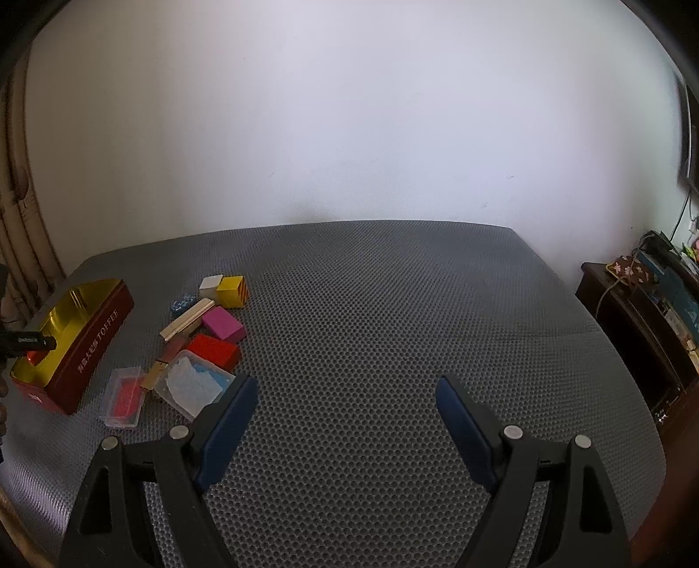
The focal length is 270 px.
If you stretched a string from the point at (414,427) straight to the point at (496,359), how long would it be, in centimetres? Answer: 11.4
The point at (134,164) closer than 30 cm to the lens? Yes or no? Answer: no
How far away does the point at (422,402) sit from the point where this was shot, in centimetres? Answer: 20.3
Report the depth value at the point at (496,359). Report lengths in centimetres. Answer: 23.5
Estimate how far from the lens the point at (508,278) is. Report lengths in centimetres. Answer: 34.6
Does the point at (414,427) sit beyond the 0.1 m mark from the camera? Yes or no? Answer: yes
